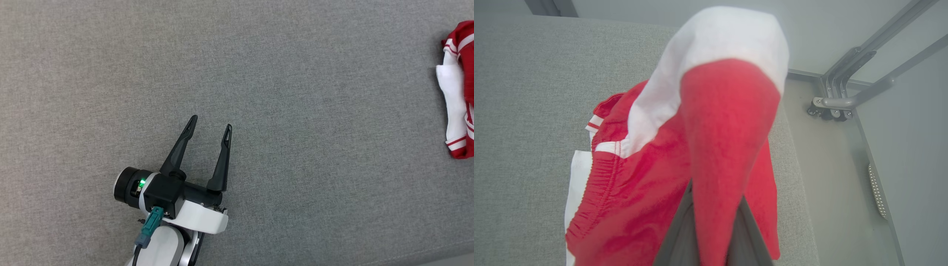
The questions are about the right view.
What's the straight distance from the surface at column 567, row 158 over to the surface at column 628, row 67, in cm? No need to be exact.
Roughly 16 centimetres in a straight line.
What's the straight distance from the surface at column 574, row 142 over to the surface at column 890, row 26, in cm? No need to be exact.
Roughly 80 centimetres in a straight line.
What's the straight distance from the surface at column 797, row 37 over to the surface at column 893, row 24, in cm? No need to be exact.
Roughly 26 centimetres in a straight line.
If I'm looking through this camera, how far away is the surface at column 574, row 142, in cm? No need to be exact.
21 centimetres from the camera.
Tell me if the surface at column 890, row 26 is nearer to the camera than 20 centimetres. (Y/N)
N.
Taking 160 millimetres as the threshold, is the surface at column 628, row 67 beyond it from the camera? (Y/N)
Y.
